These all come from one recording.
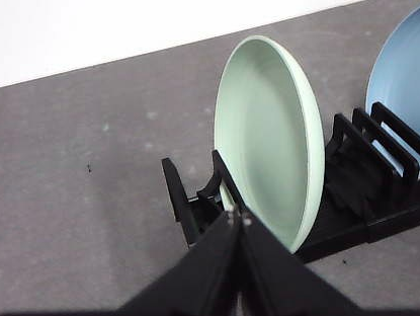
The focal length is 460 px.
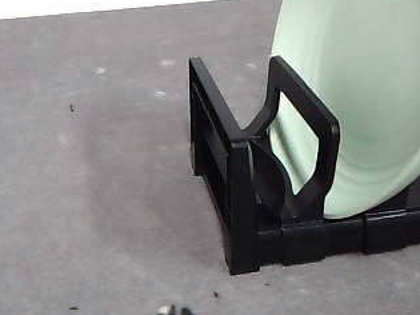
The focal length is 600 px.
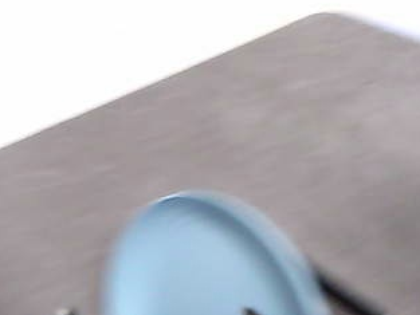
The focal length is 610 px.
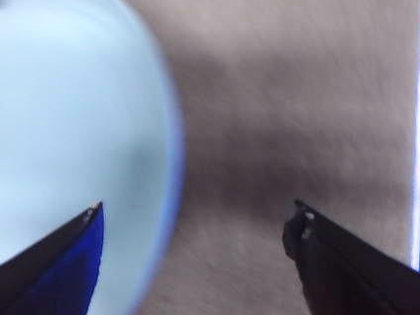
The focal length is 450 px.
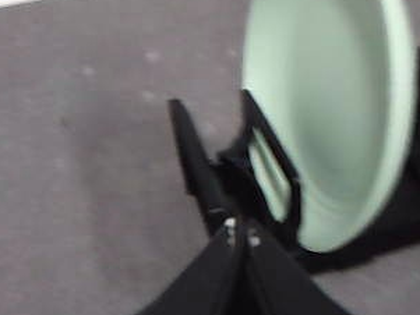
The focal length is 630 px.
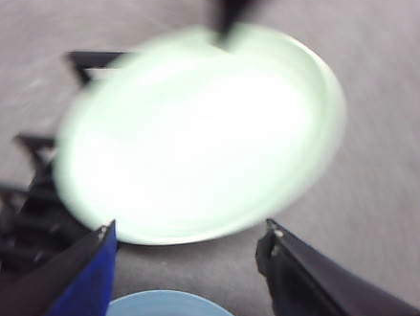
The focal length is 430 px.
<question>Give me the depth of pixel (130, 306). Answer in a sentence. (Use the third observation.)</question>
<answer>Pixel (130, 306) appears at a camera distance of 46.9 centimetres.</answer>
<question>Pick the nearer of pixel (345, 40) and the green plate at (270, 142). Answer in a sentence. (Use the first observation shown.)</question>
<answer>In the comparison between pixel (345, 40) and the green plate at (270, 142), the closer to the camera is the green plate at (270, 142).</answer>
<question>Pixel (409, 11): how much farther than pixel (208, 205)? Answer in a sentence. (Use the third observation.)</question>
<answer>The depth of pixel (409, 11) exceeds that of pixel (208, 205) by 89.2 centimetres.</answer>
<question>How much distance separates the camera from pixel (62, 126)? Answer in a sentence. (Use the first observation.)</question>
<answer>The depth of pixel (62, 126) is 66.1 centimetres.</answer>
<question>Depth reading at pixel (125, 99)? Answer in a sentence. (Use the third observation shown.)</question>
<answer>The distance between the lens and pixel (125, 99) is 86.2 centimetres.</answer>
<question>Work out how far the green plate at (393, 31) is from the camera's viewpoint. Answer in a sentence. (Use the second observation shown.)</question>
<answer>The distance from the camera to the green plate at (393, 31) is 34.2 centimetres.</answer>
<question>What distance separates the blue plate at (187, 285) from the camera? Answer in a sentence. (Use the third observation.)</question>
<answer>The depth of the blue plate at (187, 285) is 45.4 centimetres.</answer>
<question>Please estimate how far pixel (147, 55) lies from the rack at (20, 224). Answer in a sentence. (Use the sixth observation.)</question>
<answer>The straight-line distance between pixel (147, 55) and the rack at (20, 224) is 17.8 centimetres.</answer>
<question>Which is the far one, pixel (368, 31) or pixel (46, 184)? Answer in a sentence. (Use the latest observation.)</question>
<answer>Of pixel (368, 31) and pixel (46, 184), the one with the larger depth is pixel (368, 31).</answer>
